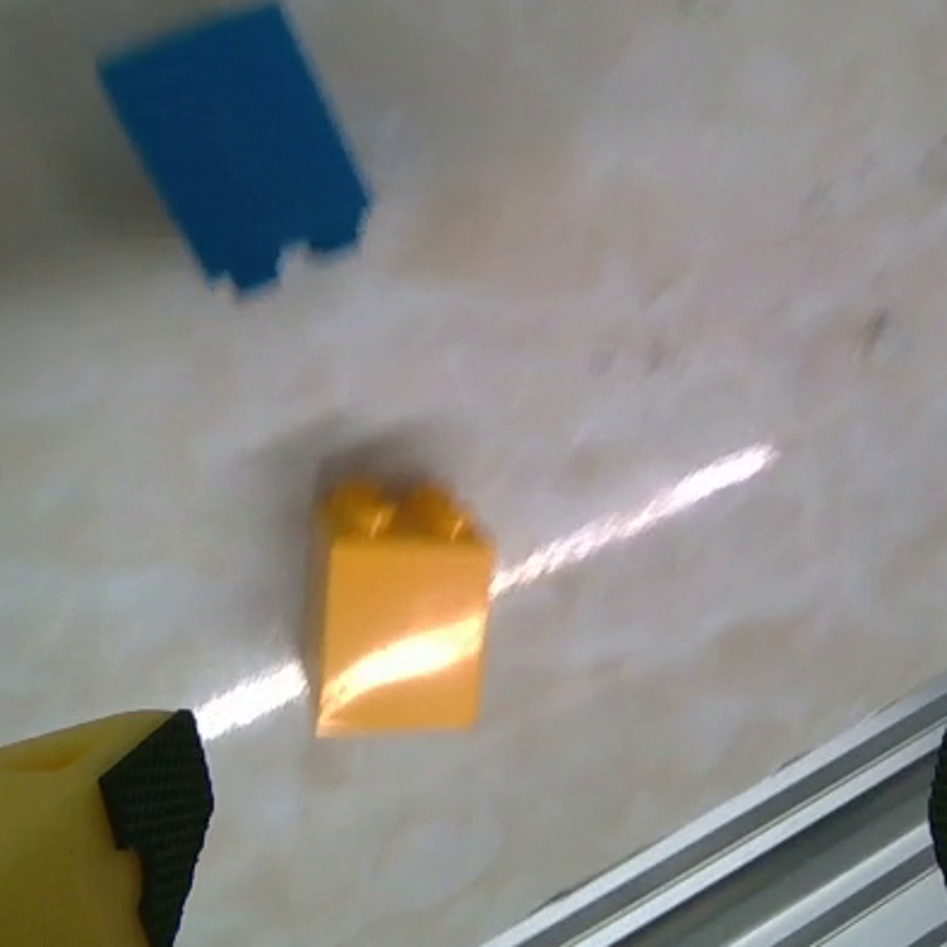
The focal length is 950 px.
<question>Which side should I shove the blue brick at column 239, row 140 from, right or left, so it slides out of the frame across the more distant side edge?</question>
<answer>Left.</answer>
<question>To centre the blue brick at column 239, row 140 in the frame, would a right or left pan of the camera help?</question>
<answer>Left.</answer>
